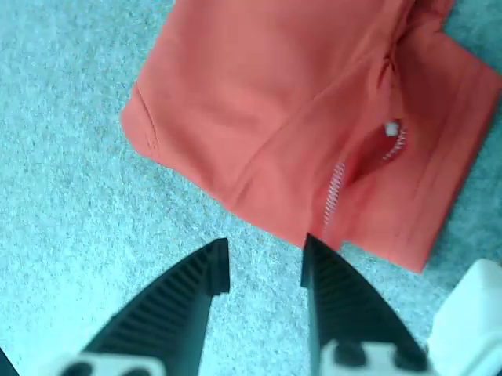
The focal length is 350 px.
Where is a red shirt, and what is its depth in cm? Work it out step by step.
Location: (298, 103)
Opposite edges: (165, 25), (468, 167)
Span in the image = sqrt((468 - 165)^2 + (167 - 25)^2) = 335 px
Actual span: about 20.5 cm
Distance = focal length * actual span / span in the image = 350 * 20.5 / 335 = 21.4 cm
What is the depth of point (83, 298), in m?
0.369
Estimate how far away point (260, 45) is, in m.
0.220
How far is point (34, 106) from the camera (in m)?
0.359
